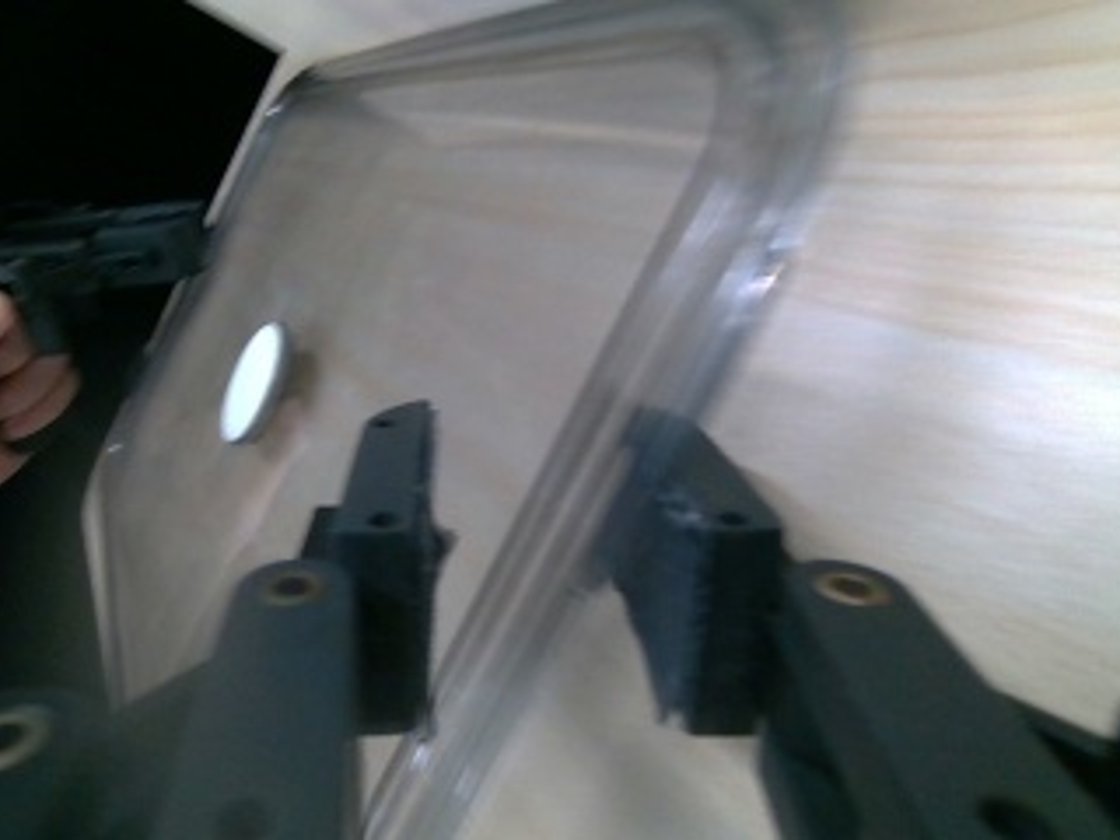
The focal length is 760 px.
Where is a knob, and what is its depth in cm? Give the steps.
Position in the image: (253, 379)
Edges: (237, 441), (277, 322)
Span in the image = sqrt((277 - 237)**2 + (441 - 322)**2) = 126 px
Physical span ~ 3.8 cm
Depth = focal length * physical span / span in the image = 760 * 3.8 / 126 = 22.9 cm
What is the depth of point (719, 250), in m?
0.114
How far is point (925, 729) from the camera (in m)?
0.049
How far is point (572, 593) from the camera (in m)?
0.111
